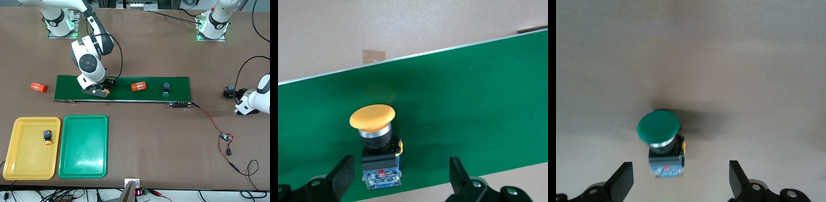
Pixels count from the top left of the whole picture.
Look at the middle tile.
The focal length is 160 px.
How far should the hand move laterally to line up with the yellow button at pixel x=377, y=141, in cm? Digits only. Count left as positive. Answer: +2.1
